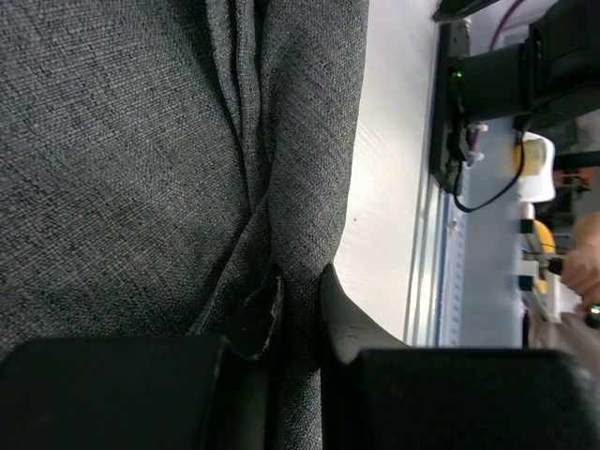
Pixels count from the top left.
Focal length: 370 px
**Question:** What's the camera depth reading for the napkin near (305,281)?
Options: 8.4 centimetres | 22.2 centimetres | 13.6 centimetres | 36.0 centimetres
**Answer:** 13.6 centimetres

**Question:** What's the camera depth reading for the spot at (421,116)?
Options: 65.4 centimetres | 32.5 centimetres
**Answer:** 32.5 centimetres

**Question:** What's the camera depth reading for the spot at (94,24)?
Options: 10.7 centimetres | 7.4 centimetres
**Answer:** 10.7 centimetres

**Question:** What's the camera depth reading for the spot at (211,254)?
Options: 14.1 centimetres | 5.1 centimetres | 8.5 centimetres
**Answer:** 14.1 centimetres

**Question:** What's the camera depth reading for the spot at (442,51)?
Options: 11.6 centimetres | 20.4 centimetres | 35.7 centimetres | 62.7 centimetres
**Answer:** 35.7 centimetres

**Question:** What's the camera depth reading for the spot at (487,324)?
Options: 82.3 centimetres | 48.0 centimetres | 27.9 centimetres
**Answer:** 48.0 centimetres

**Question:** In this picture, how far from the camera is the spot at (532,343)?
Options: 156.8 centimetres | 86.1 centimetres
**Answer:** 86.1 centimetres

